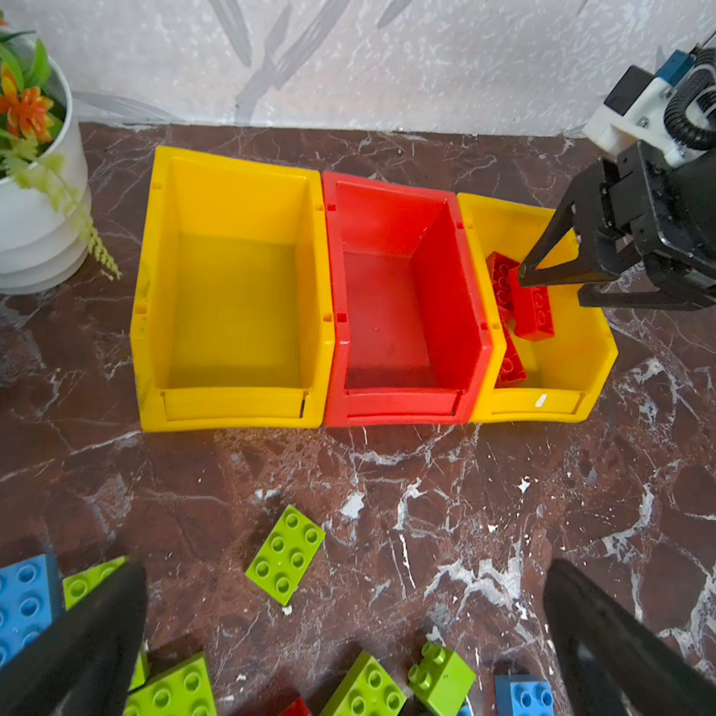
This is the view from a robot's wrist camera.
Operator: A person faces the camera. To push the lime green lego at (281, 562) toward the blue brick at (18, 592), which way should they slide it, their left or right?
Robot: Right
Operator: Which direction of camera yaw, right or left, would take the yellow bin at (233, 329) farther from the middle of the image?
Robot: Right
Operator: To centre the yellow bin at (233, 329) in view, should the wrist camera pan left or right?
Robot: Left
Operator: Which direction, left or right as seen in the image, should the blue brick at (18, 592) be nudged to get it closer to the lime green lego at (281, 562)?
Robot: Right
